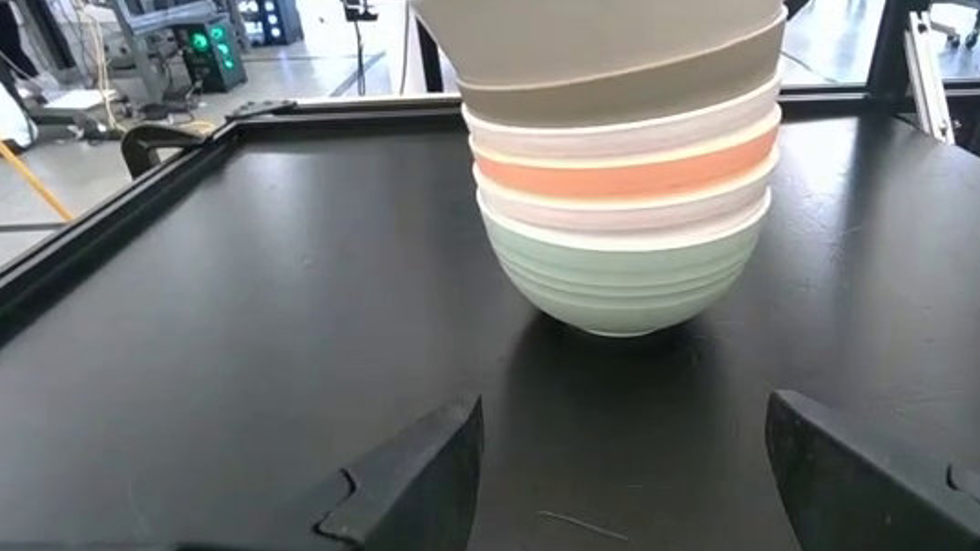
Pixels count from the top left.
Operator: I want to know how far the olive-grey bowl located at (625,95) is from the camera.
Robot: around 206 mm
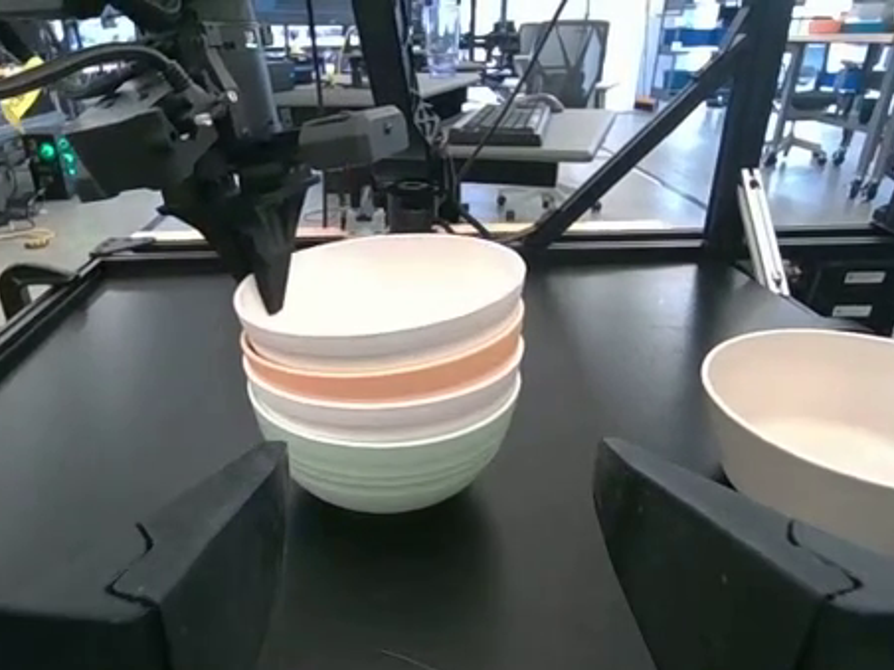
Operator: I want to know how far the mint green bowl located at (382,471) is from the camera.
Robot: around 293 mm
